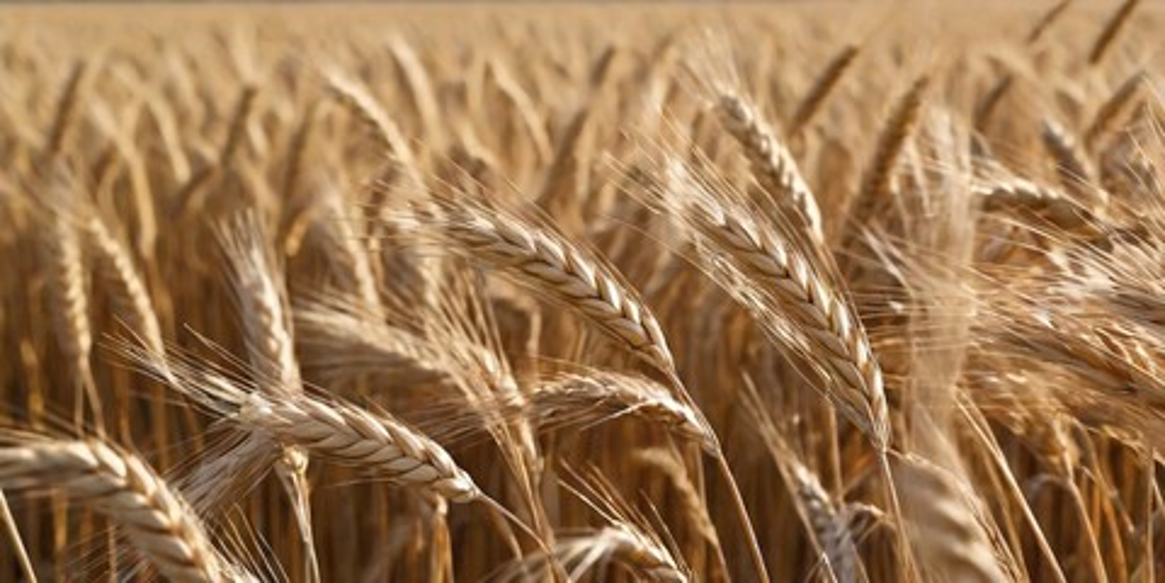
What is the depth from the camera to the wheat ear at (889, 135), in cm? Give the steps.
Edges: (922, 75), (859, 212)
True span parallel to the image plane ~ 6.6 cm
Span in the image = sqrt((922 - 859)**2 + (212 - 75)**2) = 151 px
Focal length ~ 2540 px
Distance = focal length * true span / span in the image = 2540 * 6.6 / 151 = 111.0 cm
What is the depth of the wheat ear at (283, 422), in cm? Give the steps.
Edges: (135, 362), (471, 478)
True span parallel to the image plane ~ 10.7 cm
Span in the image = sqrt((471 - 135)**2 + (478 - 362)**2) = 355 px
Distance = focal length * true span / span in the image = 2540 * 10.7 / 355 = 76.6 cm
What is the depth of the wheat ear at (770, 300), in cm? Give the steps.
Edges: (661, 172), (888, 407)
True span parallel to the image plane ~ 10.3 cm
Span in the image = sqrt((888 - 661)**2 + (407 - 172)**2) = 327 px
Distance = focal length * true span / span in the image = 2540 * 10.3 / 327 = 80.0 cm
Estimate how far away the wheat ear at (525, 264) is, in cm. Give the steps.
Edges: (394, 213), (675, 372)
True span parallel to the image plane ~ 10.3 cm
Span in the image = sqrt((675 - 394)**2 + (372 - 213)**2) = 323 px
Distance = focal length * true span / span in the image = 2540 * 10.3 / 323 = 81.0 cm
